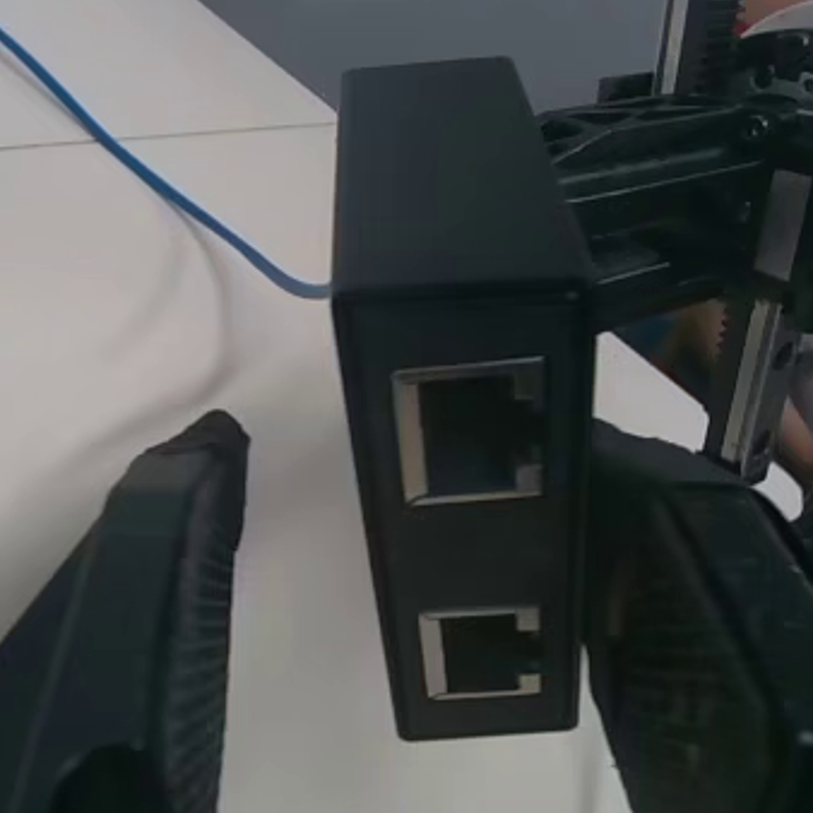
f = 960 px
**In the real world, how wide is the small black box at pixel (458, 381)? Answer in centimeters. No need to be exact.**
2 cm.

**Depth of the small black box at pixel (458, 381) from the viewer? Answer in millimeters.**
80 mm.

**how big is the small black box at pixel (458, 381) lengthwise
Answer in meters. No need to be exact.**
0.08 m.

